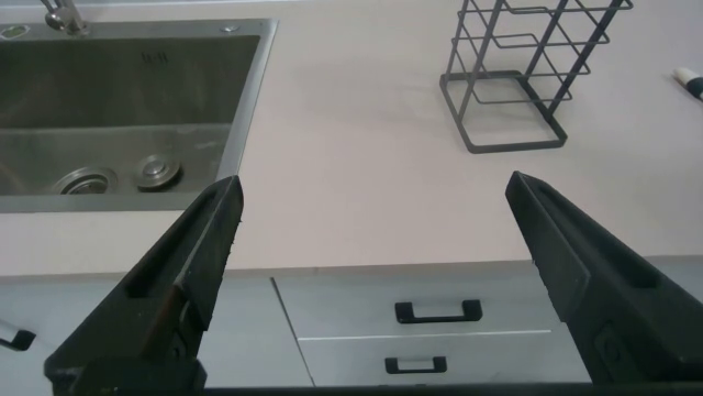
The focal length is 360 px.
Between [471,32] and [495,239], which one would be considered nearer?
[495,239]

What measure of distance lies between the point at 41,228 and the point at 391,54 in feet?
1.705

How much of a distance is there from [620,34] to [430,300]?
25.00 inches

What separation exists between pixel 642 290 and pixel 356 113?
16.96 inches

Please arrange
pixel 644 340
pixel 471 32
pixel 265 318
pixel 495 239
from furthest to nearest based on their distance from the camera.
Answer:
pixel 471 32
pixel 265 318
pixel 495 239
pixel 644 340

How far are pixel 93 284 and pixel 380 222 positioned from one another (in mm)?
280

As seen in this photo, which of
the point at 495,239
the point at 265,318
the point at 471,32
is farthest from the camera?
the point at 471,32

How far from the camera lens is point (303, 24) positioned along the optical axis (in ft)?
2.175

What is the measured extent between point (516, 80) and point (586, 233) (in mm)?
514

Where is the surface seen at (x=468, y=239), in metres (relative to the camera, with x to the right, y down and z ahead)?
(0.116, 0.033, 0.352)

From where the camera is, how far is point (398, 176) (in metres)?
0.405

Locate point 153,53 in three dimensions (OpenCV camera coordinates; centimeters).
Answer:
(-35.4, -27.5, 64.2)

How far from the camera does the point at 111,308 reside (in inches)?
2.99

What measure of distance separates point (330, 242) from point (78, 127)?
0.692m

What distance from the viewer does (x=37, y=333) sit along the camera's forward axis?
466 millimetres

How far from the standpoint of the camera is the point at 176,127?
28.91 inches

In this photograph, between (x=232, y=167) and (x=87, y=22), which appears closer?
(x=232, y=167)

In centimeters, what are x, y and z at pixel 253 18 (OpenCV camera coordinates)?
(-18.4, -35.7, 67.9)

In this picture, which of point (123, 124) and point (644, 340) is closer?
point (644, 340)

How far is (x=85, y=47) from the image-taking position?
633mm

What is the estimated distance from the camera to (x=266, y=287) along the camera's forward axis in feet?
1.246

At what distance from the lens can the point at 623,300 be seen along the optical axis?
0.077 meters

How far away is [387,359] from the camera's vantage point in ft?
2.071
